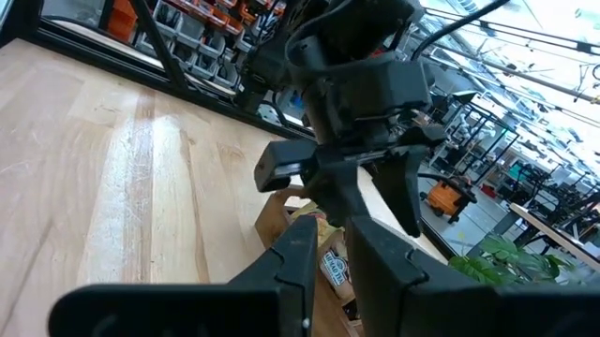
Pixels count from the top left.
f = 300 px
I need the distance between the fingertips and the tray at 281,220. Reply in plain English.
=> Straight-line range from the fingertips to the tray at 281,220: 21.9 centimeters.
